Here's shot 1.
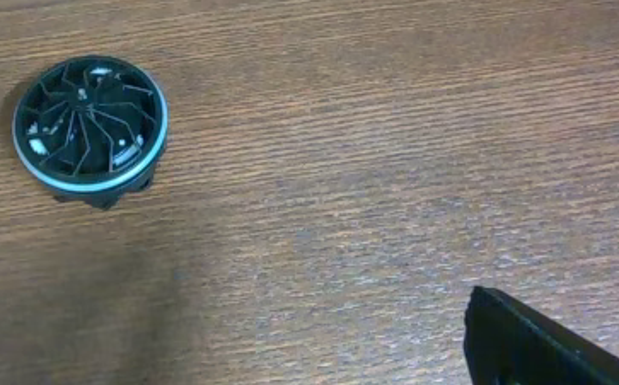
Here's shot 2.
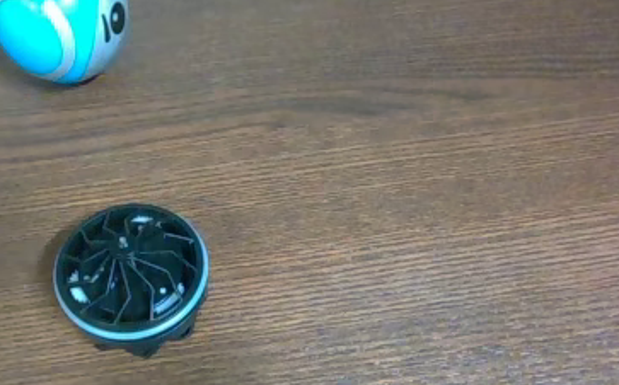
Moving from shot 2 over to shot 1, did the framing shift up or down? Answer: Down.
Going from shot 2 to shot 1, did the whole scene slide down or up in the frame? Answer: Up.
